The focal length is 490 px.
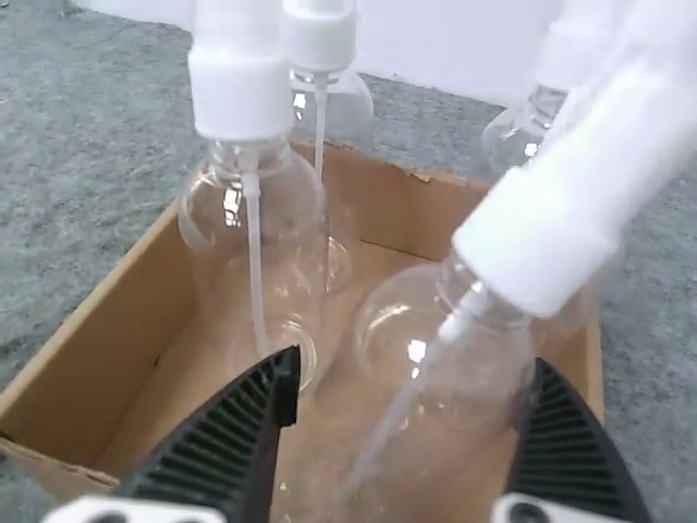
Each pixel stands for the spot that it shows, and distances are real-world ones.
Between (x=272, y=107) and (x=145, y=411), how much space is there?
0.427 feet

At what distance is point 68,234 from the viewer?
0.756ft

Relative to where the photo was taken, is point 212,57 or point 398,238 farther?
point 398,238

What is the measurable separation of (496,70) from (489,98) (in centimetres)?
2.2

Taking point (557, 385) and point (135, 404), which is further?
point (135, 404)

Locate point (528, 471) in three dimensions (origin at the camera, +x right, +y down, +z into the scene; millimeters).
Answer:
(29, 35, 84)

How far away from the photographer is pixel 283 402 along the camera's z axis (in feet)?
0.372

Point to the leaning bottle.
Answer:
[436,361]

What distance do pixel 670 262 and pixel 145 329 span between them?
24.7 centimetres

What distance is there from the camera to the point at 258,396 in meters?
0.105

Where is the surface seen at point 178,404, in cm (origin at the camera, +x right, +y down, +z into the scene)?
(-6.8, 5.4, 18.6)

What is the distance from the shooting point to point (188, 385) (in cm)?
19.1

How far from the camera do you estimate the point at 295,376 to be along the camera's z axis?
0.377ft

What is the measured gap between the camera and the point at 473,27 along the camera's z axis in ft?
1.198

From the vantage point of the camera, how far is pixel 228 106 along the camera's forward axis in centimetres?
10.8

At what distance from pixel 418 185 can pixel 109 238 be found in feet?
0.481

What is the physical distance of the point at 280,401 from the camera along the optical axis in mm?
112

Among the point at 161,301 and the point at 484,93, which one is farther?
the point at 484,93
